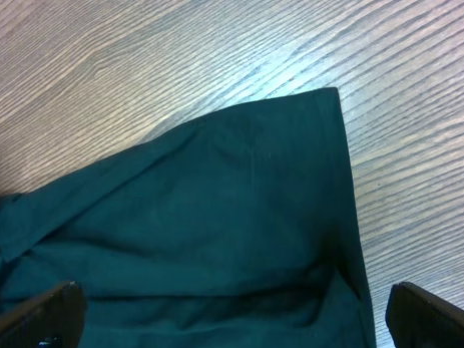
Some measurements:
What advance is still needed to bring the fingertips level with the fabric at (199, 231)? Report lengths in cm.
20.3 centimetres
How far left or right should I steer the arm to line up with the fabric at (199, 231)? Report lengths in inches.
left 1.5 inches
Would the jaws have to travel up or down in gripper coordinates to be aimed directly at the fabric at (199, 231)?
down
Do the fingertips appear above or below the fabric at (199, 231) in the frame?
below
